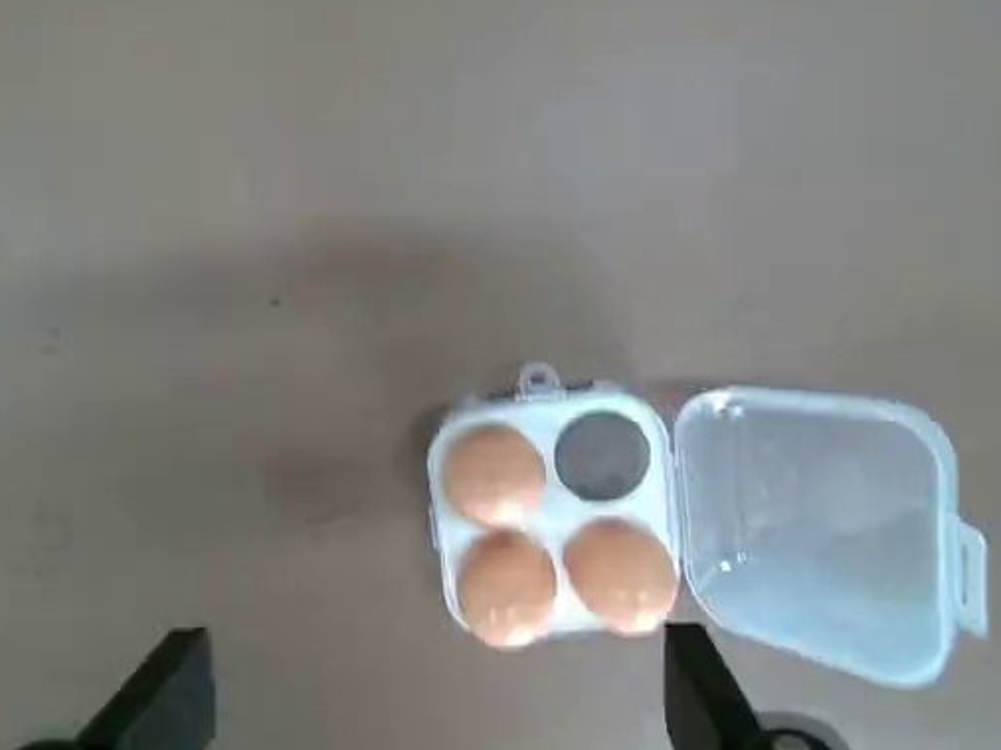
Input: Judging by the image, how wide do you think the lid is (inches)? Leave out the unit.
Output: 4.6
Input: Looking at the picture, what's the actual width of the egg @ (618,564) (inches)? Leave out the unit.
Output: 2.0
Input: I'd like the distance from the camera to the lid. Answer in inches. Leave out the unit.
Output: 12.0
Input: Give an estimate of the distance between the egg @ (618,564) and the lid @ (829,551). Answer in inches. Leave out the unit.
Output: 3.3
